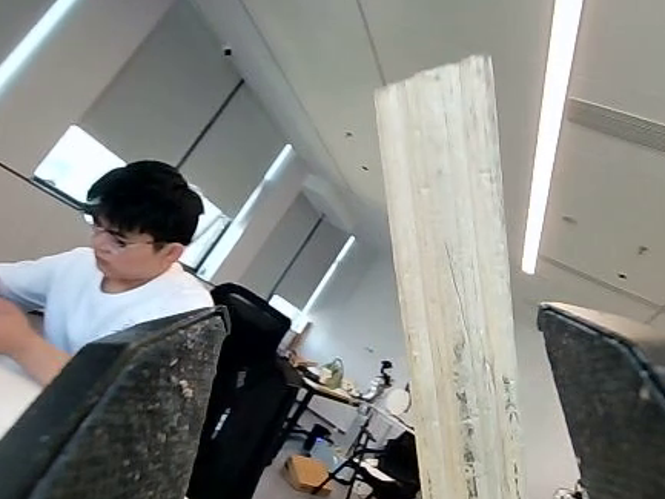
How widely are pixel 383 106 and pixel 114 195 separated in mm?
1009

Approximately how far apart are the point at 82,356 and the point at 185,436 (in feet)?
0.074

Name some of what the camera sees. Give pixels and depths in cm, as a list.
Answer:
- pale wooden bar (456, 350): 10.7 cm

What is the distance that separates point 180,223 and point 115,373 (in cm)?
105.6

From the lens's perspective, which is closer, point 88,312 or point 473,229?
point 473,229

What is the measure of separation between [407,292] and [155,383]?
0.203 feet

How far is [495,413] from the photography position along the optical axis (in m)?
0.105

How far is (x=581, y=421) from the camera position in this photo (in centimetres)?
7.7

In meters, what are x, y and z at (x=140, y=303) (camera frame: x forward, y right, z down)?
(1.031, -0.407, 0.118)

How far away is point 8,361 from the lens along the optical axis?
917 millimetres

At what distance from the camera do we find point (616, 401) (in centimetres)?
6.5

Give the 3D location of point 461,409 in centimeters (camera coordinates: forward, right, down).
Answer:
(10.7, 3.1, 3.8)

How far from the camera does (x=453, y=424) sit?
0.107m

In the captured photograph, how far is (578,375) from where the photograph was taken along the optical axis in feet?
0.255

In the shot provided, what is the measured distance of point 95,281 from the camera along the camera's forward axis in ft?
3.505

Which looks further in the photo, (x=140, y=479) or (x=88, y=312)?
(x=88, y=312)

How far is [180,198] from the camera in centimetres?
107.0

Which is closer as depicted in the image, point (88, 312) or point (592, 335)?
point (592, 335)
